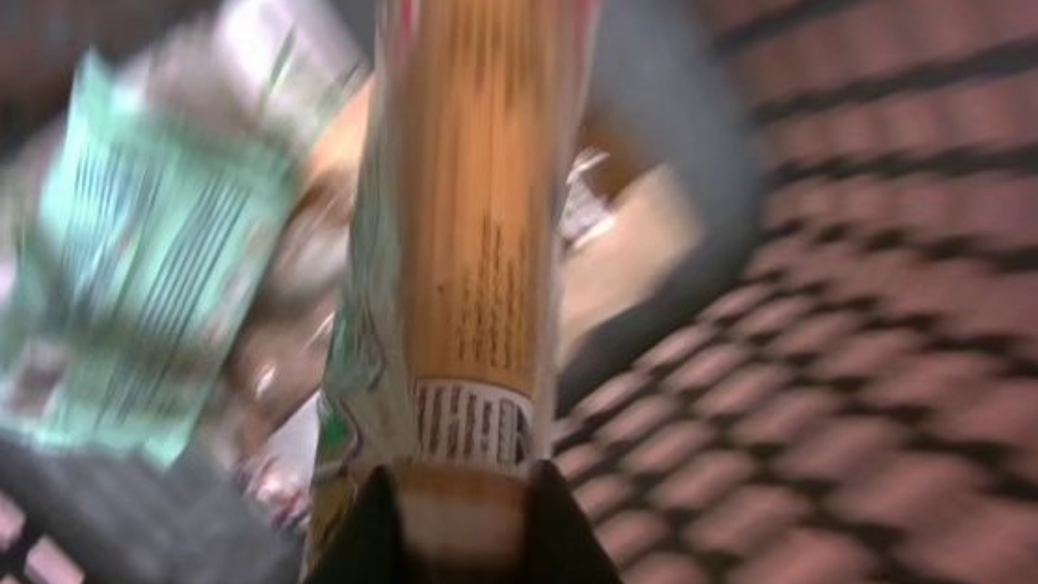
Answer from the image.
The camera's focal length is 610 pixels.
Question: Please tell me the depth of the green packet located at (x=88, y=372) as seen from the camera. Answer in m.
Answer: Roughly 0.219m

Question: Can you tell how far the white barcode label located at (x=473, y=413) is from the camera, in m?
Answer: Roughly 0.071m

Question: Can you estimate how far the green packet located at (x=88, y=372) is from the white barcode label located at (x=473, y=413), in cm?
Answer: Roughly 20.2cm

